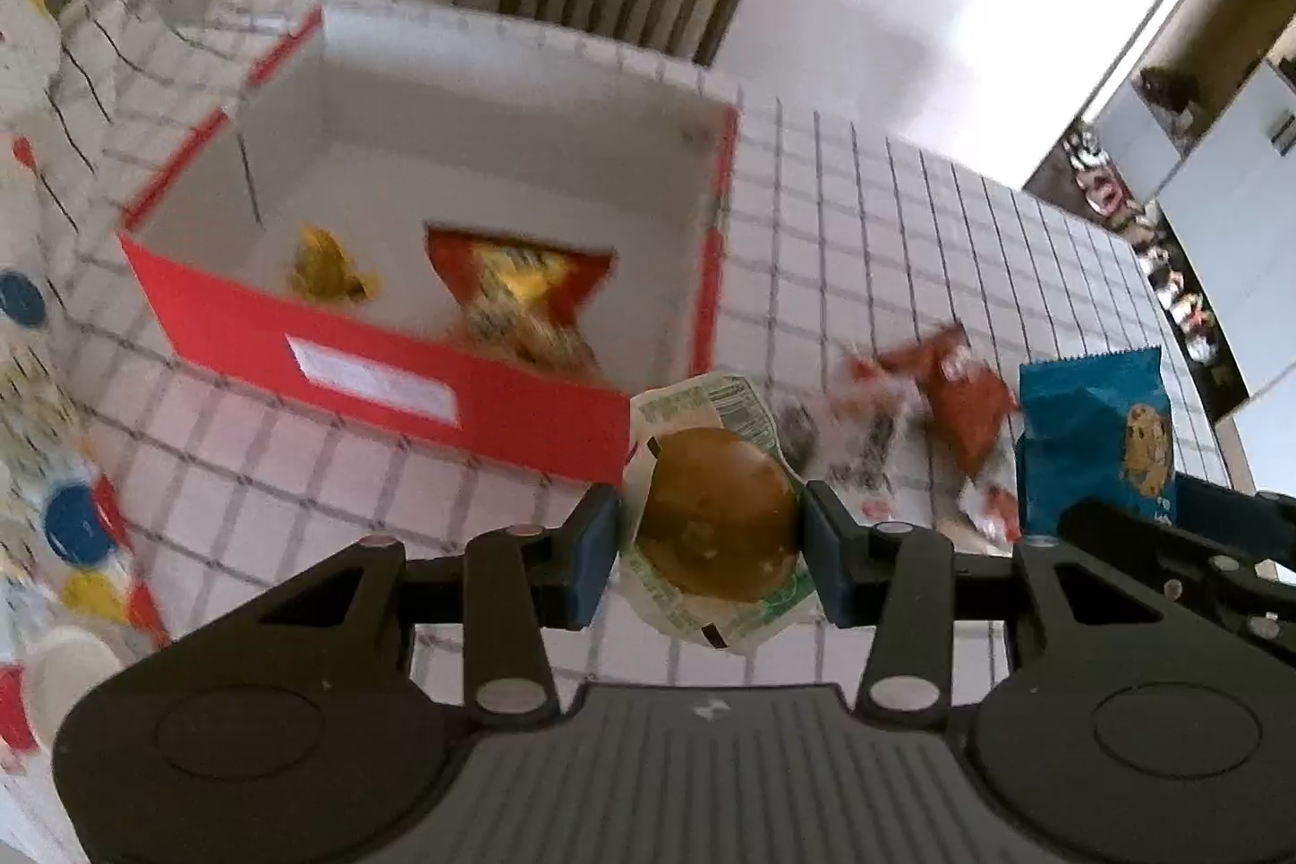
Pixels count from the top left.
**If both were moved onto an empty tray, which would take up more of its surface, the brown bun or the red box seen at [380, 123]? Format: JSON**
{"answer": "the red box"}

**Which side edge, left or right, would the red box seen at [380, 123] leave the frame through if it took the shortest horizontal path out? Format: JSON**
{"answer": "left"}

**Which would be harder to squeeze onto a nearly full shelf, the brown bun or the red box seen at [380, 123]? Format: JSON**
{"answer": "the red box"}

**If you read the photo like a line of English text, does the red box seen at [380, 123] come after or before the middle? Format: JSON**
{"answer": "before"}

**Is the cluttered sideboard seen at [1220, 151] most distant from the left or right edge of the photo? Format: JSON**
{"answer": "left"}

